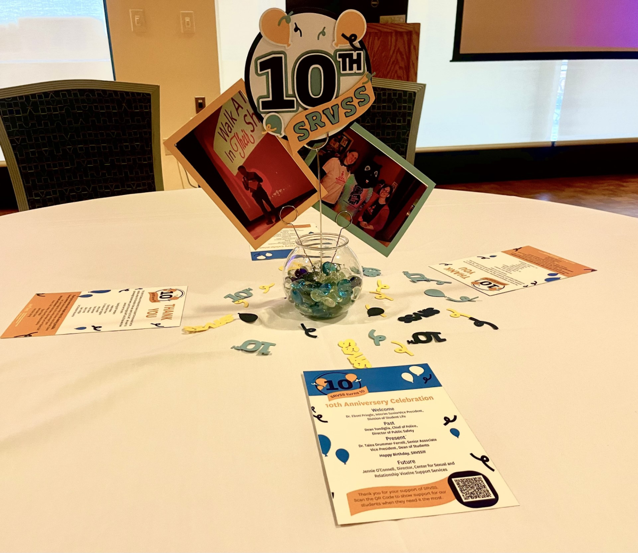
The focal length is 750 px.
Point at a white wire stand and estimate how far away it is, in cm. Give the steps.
Position in the image: (320, 198)
Edges: (320, 269), (326, 135)
Span in the image = sqrt((326 - 320)^2 + (269 - 135)^2) = 134 px
Real span: about 15.8 cm
Distance from the camera = focal length * real span / span in the image = 750 * 15.8 / 134 = 88.4 cm
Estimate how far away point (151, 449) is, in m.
0.67
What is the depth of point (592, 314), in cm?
86.5
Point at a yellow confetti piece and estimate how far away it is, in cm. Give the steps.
Position in the image: (210, 324)
Edges: (184, 331), (234, 318)
Span in the image = sqrt((234 - 184)^2 + (331 - 318)^2) = 52 px
Real span: about 5.9 cm
Distance from the camera = focal length * real span / span in the image = 750 * 5.9 / 52 = 85.1 cm
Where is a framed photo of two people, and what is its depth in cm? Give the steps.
Position in the image: (369, 186)
Edges: (328, 138), (406, 229)
Span in the image = sqrt((406 - 328)^2 + (229 - 138)^2) = 120 px
Real span: about 14.3 cm
Distance from the camera = focal length * real span / span in the image = 750 * 14.3 / 120 = 89.4 cm
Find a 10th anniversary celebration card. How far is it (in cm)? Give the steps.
Position in the image: (397, 447)
Edges: (305, 386), (516, 504)
Span in the image = sqrt((516 - 305)^2 + (504 - 386)^2) = 242 px
Real span: about 21.6 cm
Distance from the camera = focal length * real span / span in the image = 750 * 21.6 / 242 = 66.9 cm
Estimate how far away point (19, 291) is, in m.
0.94
